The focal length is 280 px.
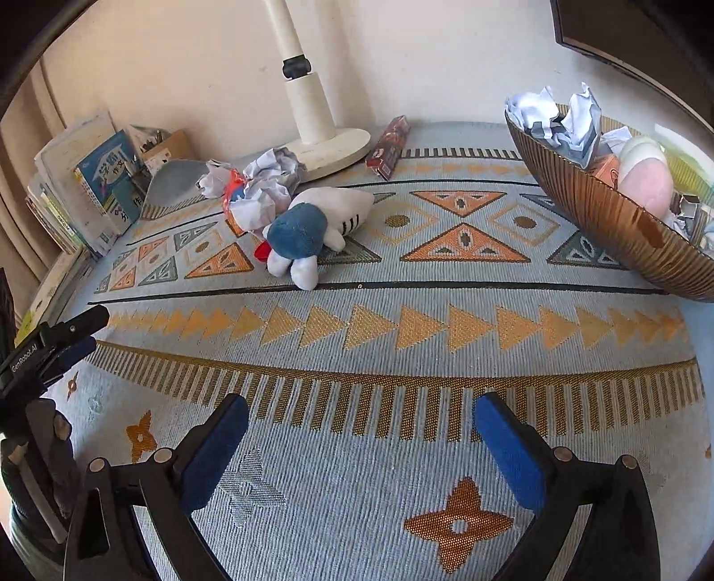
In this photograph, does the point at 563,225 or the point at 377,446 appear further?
the point at 563,225

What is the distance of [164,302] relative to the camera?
20.9 cm

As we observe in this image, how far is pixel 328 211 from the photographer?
168 mm

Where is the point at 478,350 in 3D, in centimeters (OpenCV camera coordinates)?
(5.8, 1.6, 12.7)

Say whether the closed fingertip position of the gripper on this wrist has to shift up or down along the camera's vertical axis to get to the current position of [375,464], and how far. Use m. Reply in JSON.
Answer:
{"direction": "down", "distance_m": 0.026}

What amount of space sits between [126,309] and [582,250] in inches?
17.04

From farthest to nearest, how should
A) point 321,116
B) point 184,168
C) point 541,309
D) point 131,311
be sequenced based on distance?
point 184,168 → point 321,116 → point 131,311 → point 541,309

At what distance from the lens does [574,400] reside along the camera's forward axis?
0.322ft

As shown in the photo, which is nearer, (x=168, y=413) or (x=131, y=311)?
(x=168, y=413)

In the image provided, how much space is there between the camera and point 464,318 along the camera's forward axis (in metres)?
0.138

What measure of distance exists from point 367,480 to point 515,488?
62 millimetres

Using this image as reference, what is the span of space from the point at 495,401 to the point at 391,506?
60 mm

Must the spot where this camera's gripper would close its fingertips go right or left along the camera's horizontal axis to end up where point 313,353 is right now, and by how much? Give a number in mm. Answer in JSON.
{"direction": "left", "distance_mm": 26}

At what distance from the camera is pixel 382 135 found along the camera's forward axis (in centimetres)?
27.6

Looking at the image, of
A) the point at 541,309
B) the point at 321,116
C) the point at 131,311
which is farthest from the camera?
the point at 321,116

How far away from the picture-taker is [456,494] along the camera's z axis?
0.091 m

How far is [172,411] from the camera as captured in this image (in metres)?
0.141

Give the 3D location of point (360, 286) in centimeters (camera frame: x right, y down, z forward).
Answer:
(0.0, -1.9, 16.6)

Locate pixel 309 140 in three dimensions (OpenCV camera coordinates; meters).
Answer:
(-0.068, -0.235, 0.306)

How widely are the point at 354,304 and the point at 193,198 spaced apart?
0.383m

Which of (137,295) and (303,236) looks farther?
(137,295)

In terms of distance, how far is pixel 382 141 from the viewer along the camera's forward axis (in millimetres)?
263

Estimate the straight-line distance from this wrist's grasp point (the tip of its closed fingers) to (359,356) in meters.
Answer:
0.019

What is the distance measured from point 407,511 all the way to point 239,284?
0.600 ft

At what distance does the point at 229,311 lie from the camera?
18.0 cm

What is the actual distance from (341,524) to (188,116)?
1.957 feet

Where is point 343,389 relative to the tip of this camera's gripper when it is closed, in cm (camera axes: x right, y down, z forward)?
(-0.9, -0.2, 0.1)
